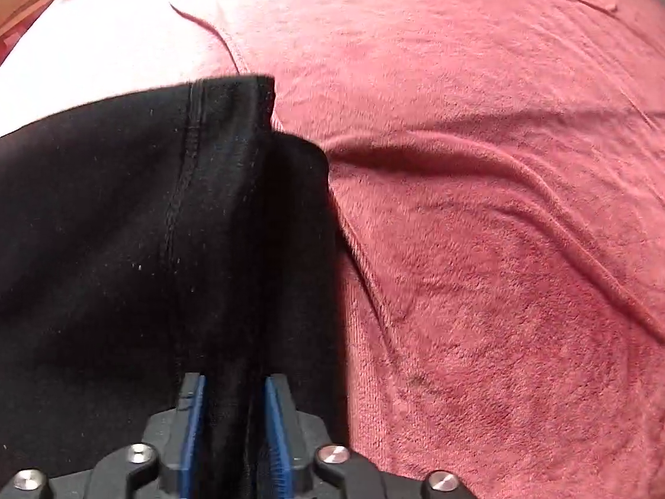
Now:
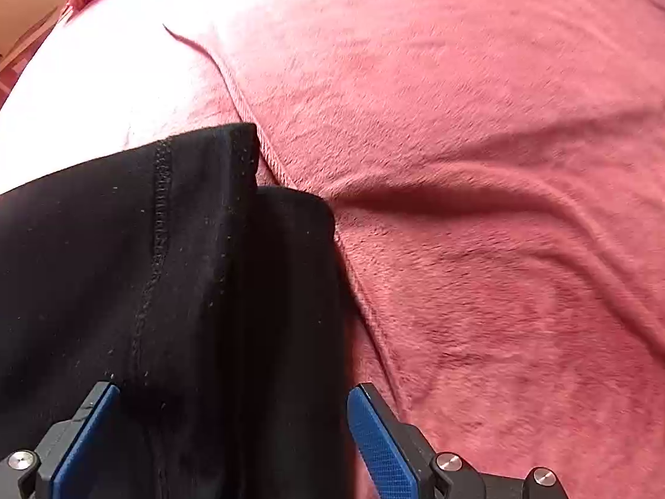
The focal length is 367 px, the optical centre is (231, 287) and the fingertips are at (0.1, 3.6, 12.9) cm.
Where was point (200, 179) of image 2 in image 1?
[229, 111]
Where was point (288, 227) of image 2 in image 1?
[294, 167]
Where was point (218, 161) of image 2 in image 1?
[245, 98]
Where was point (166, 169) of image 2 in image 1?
[198, 99]
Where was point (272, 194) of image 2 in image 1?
[282, 138]
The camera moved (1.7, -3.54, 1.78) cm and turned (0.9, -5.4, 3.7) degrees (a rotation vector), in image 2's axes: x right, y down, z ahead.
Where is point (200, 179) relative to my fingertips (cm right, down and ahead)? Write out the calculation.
In image 1: (229, 111)
Lens distortion: too large to triangulate
Depth by eye ~ 14.6 cm
Right of the camera = (x - centre x) * depth / focal length = (200 - 231) * 14.6 / 367 = -1.2 cm
Down from the camera = (y - centre y) * depth / focal length = (179 - 287) * 14.6 / 367 = -4.3 cm
From the fingertips = (right, down, depth) - fingertips = (-1.2, -4.3, 14.6) - (0.1, 3.6, 12.9) = (-1.3, -7.9, 1.7) cm
Between the fingers? no
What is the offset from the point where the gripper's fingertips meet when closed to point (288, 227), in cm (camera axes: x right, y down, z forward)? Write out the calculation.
In image 1: (294, 167)
Lens distortion: too large to triangulate
Depth by eye ~ 15.1 cm
Right of the camera = (x - centre x) * depth / focal length = (288 - 231) * 15.1 / 367 = 2.3 cm
Down from the camera = (y - centre y) * depth / focal length = (227 - 287) * 15.1 / 367 = -2.5 cm
From the fingertips = (right, down, depth) - fingertips = (2.3, -2.5, 15.1) - (0.1, 3.6, 12.9) = (2.2, -6.1, 2.2) cm
Between the fingers? no
